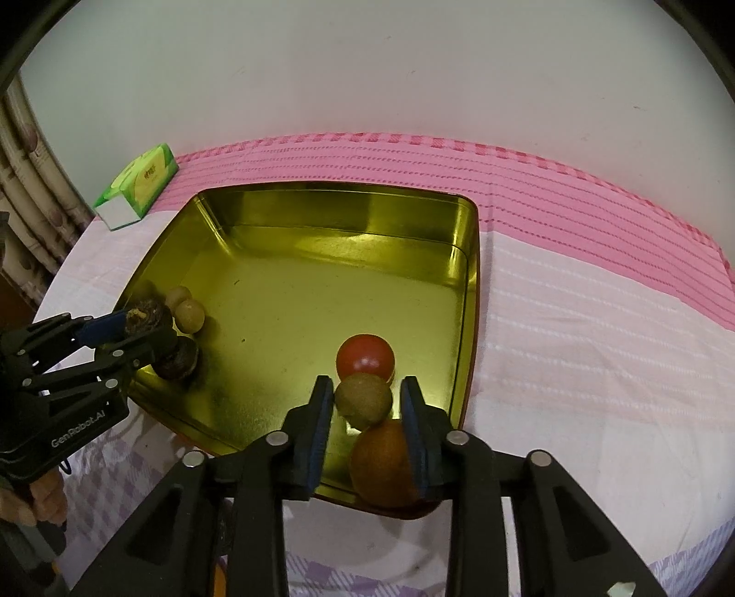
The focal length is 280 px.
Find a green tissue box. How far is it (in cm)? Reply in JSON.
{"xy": [138, 191], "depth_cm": 28.3}
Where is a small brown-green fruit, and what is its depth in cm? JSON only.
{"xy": [363, 397], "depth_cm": 11.3}
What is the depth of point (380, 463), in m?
0.099
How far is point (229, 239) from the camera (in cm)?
23.8
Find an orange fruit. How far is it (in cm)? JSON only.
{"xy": [381, 464], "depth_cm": 9.8}
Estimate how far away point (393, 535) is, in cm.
11.4
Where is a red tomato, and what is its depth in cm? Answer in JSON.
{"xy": [365, 356], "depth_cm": 13.9}
